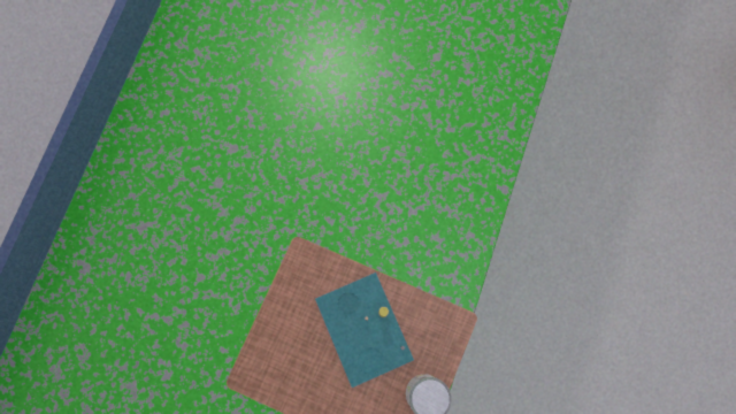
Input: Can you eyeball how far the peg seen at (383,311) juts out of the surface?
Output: about 0.05 metres
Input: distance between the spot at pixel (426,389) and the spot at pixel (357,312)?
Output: about 0.20 metres
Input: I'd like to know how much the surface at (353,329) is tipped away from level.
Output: about 0 degrees
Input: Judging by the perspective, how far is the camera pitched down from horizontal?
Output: about 78 degrees
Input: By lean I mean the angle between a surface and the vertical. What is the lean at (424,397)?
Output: about 90 degrees
